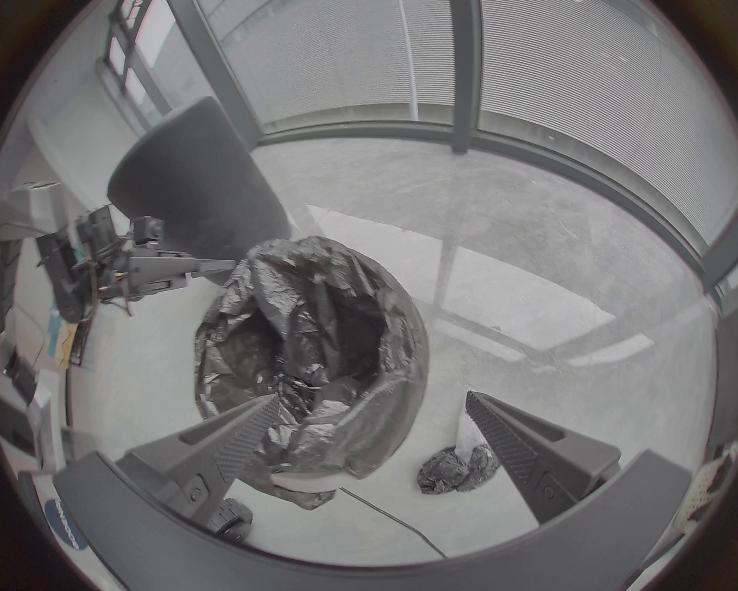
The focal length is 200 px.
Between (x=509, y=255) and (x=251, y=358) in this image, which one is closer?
(x=251, y=358)

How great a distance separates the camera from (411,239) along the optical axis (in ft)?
1.529

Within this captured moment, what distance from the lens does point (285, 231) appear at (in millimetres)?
518

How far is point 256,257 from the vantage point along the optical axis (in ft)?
0.625

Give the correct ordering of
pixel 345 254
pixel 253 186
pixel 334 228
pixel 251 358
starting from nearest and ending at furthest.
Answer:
pixel 345 254
pixel 251 358
pixel 253 186
pixel 334 228

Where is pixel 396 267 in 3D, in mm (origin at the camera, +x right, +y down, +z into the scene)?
(62, -65, 442)

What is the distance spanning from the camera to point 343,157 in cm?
73.2

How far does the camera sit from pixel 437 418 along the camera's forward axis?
30.5 centimetres

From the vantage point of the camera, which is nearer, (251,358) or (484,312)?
(251,358)

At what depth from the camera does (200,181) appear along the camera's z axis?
0.265m

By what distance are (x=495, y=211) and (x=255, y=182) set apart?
59.4cm

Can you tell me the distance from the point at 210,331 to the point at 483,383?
0.411 m

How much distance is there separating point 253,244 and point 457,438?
572mm

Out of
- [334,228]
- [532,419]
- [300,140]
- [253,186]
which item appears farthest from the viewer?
[300,140]

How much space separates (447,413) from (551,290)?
333 mm

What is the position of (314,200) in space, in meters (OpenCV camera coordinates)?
(-0.187, -0.327, 0.629)

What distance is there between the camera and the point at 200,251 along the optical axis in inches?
14.25

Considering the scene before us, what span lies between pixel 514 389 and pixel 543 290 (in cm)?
21.5

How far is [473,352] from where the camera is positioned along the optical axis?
0.334 m

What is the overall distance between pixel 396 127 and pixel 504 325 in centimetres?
86.9

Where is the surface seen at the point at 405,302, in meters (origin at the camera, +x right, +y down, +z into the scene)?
(0.028, 0.004, 0.152)

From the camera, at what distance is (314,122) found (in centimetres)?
90.0

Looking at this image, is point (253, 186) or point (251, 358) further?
point (253, 186)
